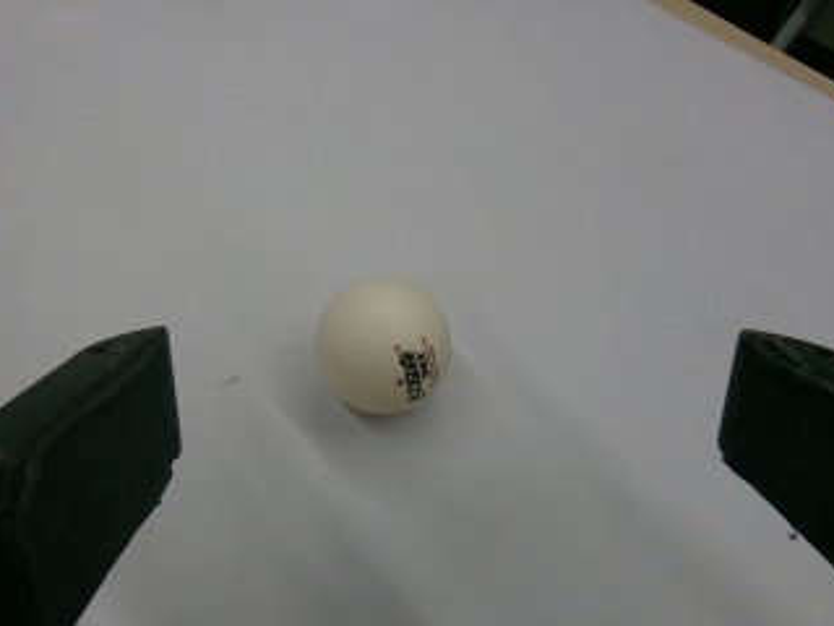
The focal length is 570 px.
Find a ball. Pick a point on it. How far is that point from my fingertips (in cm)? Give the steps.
Where the fingertips would meet: at (445, 345), depth ≈ 11.2 cm
Ball: at (384, 345), depth ≈ 15.0 cm
Ahead = object depth − fingertip depth = 15.0 − 11.2 = 3.8 cm
Right of the fingertips ≈ -1.3 cm
Down from the fingertips ≈ 0.2 cm
Total distance = √(ahead² + right² + down²) = √(3.8² + (-1.3)² + 0.2²) = 4.0 cm
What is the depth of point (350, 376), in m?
0.154
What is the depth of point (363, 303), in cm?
15.7
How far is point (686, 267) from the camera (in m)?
0.237
